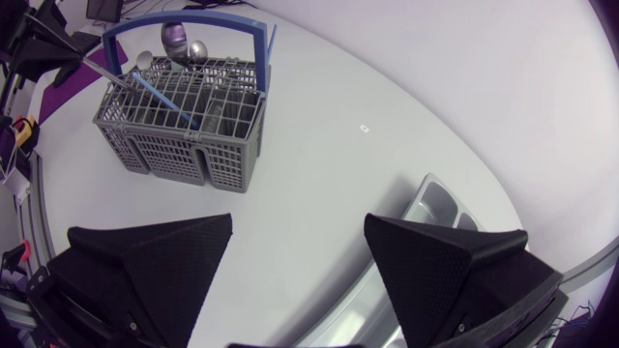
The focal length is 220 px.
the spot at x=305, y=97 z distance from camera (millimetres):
449
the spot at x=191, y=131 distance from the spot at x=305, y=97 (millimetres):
293
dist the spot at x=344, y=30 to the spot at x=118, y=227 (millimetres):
756
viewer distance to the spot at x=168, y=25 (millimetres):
181
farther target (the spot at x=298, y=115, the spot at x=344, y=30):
spot at x=344, y=30
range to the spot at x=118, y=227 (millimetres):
225
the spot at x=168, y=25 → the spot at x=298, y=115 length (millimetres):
282
